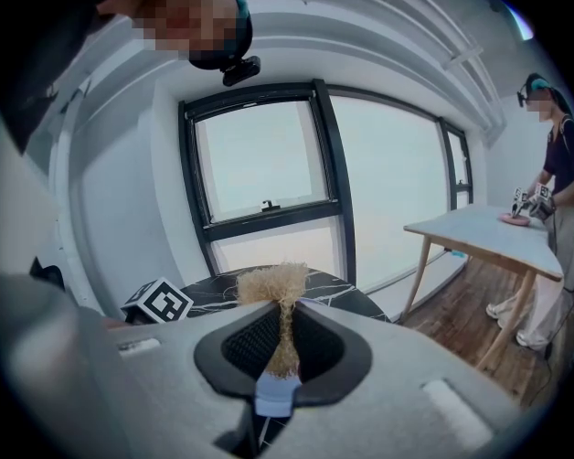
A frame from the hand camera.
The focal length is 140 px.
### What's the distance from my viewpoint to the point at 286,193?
887 mm.

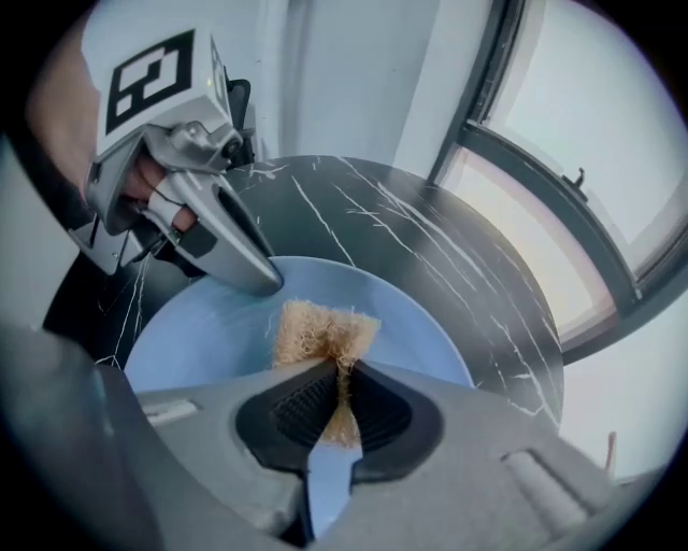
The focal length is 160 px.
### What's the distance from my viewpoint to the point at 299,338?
107 mm.

